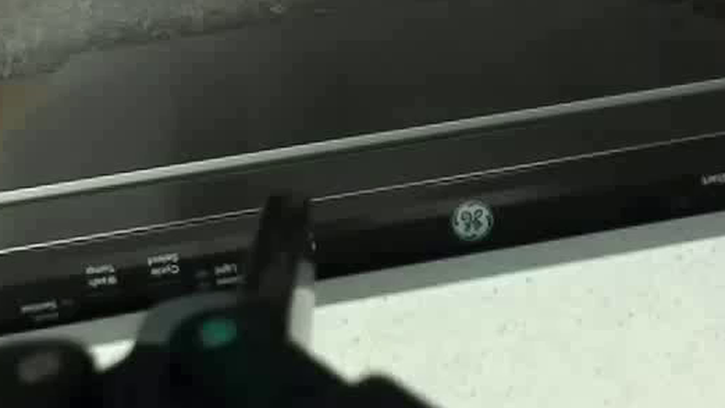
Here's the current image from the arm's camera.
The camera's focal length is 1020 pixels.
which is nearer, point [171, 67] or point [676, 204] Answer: Point [676, 204]
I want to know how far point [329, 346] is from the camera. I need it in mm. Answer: 477mm
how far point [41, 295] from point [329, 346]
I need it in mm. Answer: 155mm
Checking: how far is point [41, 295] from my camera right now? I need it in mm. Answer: 525mm
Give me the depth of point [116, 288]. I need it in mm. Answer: 528mm
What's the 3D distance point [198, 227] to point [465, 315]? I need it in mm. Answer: 149mm
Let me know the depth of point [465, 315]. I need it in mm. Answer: 478mm
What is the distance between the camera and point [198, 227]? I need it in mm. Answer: 533mm
